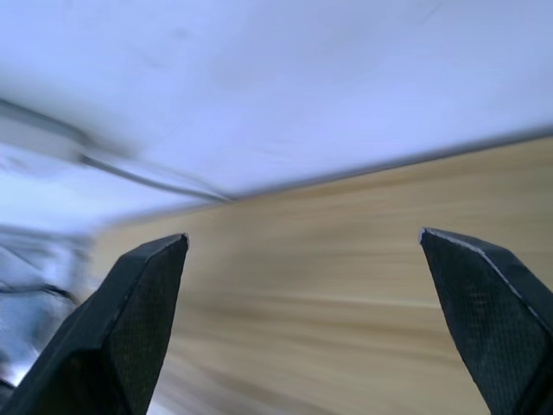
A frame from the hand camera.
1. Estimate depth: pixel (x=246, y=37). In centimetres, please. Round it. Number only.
15
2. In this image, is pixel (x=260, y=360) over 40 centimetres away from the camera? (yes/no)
no
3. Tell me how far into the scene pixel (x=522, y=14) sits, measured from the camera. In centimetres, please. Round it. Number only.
13
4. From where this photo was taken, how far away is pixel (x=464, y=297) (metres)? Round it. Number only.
0.08
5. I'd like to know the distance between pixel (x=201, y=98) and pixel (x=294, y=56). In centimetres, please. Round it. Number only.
7
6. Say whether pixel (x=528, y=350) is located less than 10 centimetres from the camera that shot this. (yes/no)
yes
